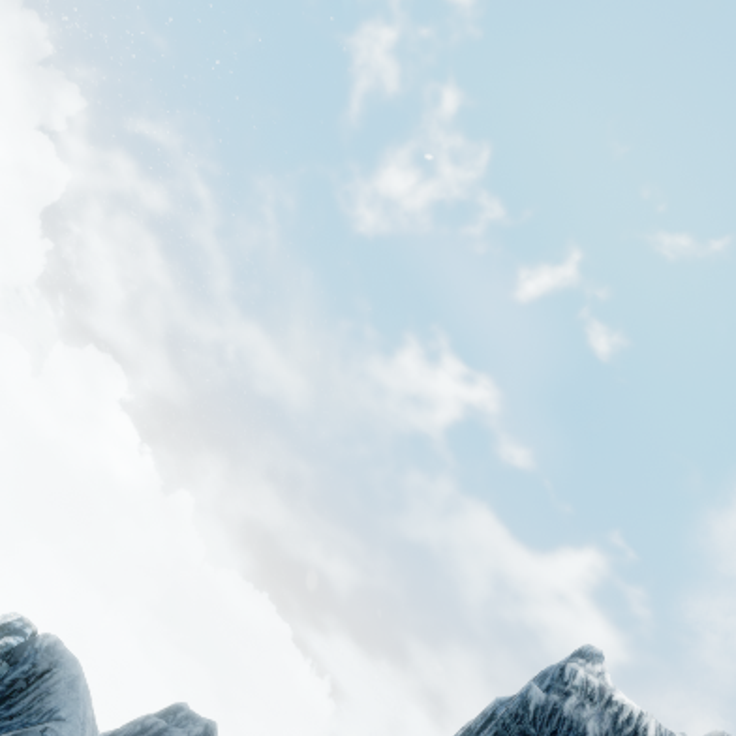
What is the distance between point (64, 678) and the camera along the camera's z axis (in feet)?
25.7

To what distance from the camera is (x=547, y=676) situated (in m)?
23.5

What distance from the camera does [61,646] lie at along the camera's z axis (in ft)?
27.1

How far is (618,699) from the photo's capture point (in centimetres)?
2296

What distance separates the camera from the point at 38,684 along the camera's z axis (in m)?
7.54

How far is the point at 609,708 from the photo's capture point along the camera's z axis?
22506mm

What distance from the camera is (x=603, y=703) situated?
2277cm

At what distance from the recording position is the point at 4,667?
7.38 metres

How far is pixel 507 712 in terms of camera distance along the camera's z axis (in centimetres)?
2154
